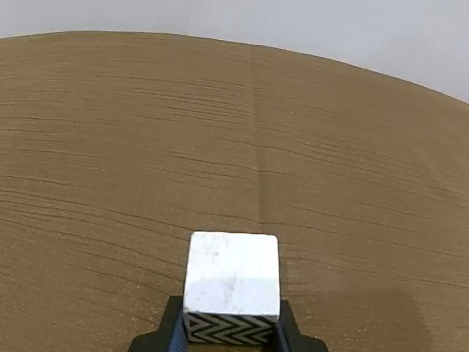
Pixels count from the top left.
Question: Judging by the image, how wide do you think the white cube at x=232, y=279 is in mm? Roughly is fine. Digits only.
Answer: 30

Question: How far does the camera sit from the white cube at x=232, y=279 in mm? Roughly is fine. Digits only.
Answer: 106

